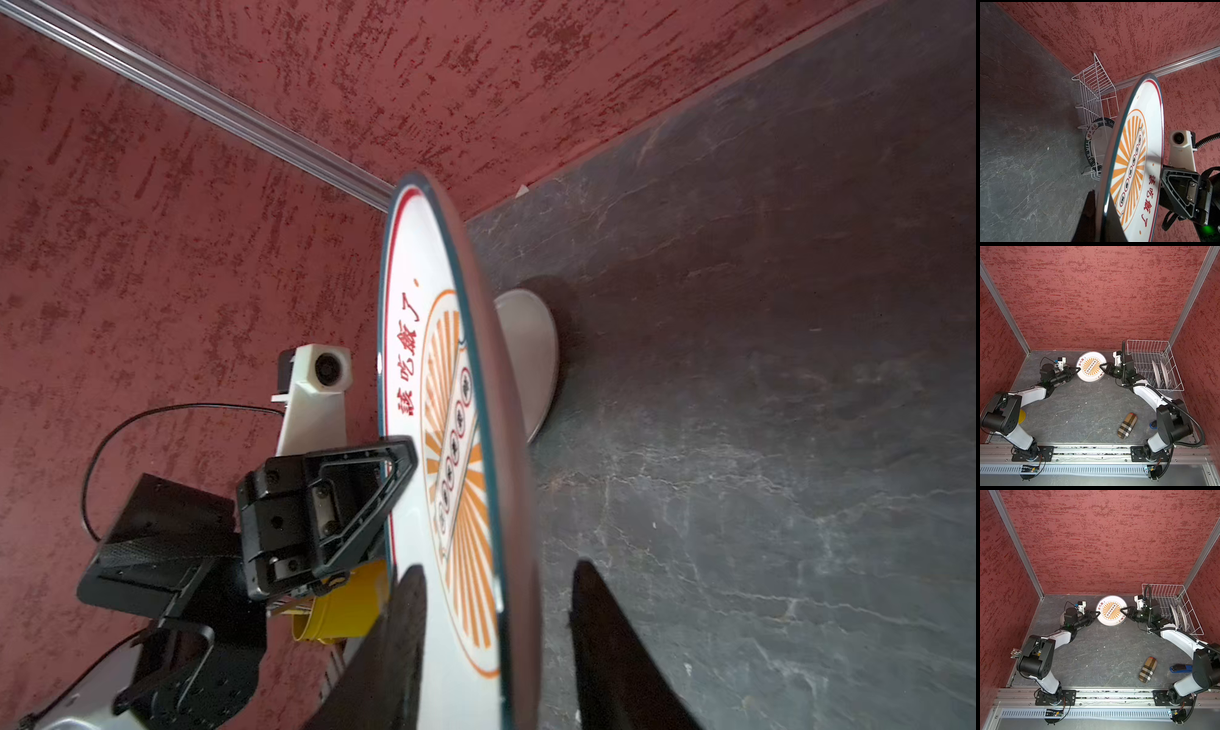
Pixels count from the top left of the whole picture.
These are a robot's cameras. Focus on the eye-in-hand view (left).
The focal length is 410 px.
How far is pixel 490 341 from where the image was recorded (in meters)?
0.071

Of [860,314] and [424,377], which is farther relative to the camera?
[860,314]

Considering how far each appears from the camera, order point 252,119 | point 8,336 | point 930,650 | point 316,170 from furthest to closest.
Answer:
point 316,170, point 252,119, point 8,336, point 930,650

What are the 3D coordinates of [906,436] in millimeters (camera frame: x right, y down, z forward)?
(211, 34, 205)

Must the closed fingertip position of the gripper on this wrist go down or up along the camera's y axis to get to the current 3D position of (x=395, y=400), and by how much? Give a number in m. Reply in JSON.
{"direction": "up", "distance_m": 0.030}

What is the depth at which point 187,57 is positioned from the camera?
54.0 cm

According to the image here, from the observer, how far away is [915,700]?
0.599 feet

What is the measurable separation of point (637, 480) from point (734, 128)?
0.281m

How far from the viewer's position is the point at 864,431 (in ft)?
0.715

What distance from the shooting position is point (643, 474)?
0.321 metres

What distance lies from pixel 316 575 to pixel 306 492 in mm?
43

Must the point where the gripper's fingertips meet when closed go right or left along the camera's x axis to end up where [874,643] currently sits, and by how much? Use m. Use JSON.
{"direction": "right", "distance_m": 0.185}

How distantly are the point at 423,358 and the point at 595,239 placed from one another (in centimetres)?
30.0

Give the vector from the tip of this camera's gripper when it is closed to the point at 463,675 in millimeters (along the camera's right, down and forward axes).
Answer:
(-9, 58, 57)

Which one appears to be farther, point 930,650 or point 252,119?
point 252,119

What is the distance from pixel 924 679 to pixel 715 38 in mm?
421

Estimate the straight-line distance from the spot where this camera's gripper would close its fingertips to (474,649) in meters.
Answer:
0.064

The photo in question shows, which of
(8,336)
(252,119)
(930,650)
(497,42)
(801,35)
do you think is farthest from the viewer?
(252,119)

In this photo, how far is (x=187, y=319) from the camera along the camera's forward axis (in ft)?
1.972

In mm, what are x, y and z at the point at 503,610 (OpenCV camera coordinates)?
(2, 33, 59)

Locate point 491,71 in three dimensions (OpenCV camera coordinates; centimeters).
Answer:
(0.4, -29.4, 43.3)

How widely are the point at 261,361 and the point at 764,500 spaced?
2.182 ft

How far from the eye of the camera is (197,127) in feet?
1.983

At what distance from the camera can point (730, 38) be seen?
1.108 feet

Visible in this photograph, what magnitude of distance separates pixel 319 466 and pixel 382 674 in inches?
7.85

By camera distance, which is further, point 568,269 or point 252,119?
point 252,119

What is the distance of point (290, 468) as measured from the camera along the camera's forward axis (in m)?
0.243
